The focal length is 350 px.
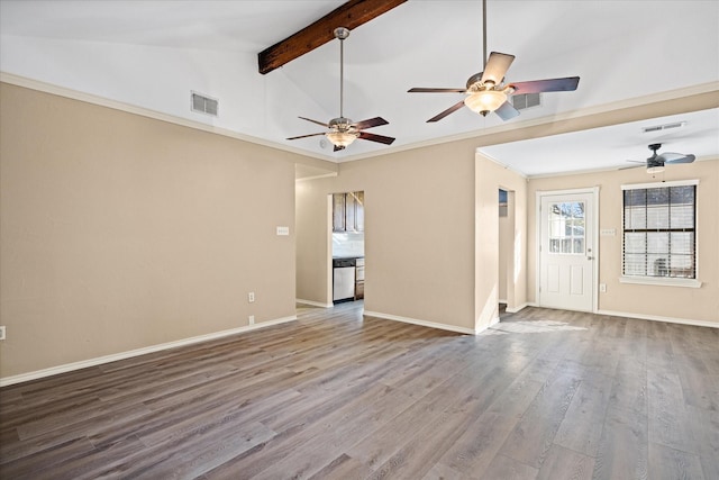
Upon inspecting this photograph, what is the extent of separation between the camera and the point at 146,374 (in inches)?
130

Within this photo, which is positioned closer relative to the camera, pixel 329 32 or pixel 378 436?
pixel 378 436

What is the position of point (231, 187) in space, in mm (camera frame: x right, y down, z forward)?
(-1692, -700, 4699)

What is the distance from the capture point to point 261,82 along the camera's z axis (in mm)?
4969

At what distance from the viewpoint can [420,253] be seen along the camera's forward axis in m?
5.24

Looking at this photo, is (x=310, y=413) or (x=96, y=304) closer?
(x=310, y=413)

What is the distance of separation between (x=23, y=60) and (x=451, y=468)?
15.2 feet

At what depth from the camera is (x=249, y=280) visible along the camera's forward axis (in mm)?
4902

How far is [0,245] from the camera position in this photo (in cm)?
302

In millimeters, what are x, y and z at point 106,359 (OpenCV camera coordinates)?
(-2572, 1209, 3596)

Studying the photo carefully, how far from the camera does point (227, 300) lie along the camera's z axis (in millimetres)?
4641

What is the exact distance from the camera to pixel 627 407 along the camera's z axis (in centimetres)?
270

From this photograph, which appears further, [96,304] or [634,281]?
[634,281]

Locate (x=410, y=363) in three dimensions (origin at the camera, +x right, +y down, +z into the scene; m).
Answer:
(0.52, 1.27, 3.64)

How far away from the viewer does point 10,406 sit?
270cm

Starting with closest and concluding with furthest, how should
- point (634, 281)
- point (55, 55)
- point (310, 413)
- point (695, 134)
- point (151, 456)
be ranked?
point (151, 456), point (310, 413), point (55, 55), point (695, 134), point (634, 281)

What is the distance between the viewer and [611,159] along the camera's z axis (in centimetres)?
523

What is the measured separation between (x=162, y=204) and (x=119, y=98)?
1145mm

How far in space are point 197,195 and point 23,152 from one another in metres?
1.58

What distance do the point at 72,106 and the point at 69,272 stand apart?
159 cm

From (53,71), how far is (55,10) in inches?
25.2

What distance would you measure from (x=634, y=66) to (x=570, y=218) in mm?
3314

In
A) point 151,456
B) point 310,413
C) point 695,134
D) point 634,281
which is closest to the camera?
point 151,456
